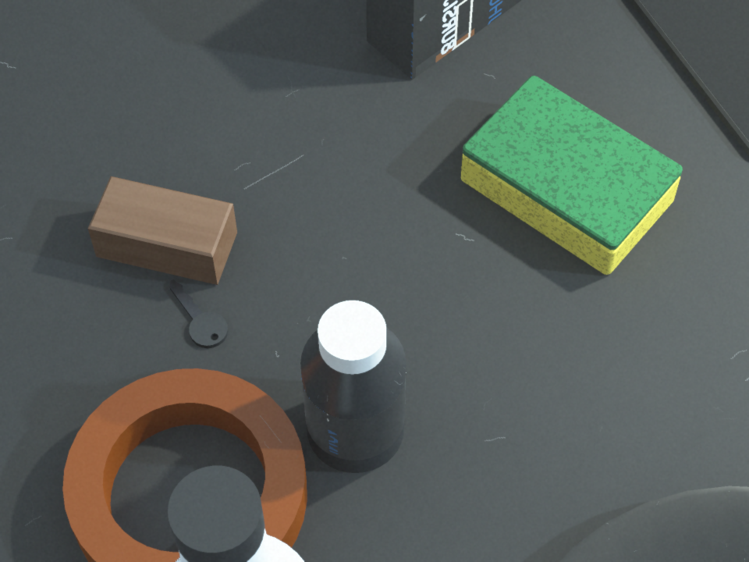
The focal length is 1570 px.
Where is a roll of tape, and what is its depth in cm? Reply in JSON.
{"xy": [165, 411], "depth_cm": 75.6}
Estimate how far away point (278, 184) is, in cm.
84.7
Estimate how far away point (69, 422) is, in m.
0.77
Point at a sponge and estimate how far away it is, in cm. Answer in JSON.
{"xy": [570, 173], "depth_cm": 81.2}
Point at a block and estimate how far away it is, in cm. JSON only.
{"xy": [163, 230], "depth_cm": 79.6}
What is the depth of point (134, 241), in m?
0.80
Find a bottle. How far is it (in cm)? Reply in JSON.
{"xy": [353, 389], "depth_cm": 69.5}
